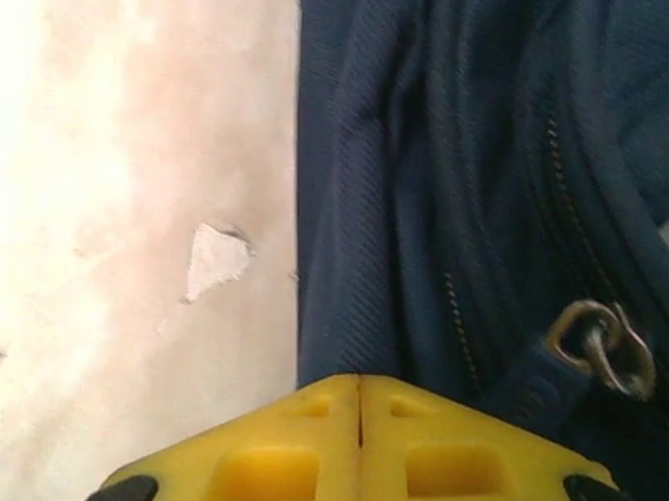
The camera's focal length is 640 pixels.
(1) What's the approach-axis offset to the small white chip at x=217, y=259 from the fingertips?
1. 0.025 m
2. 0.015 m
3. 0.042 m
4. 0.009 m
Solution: 3
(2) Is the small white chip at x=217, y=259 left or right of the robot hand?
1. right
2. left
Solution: 2
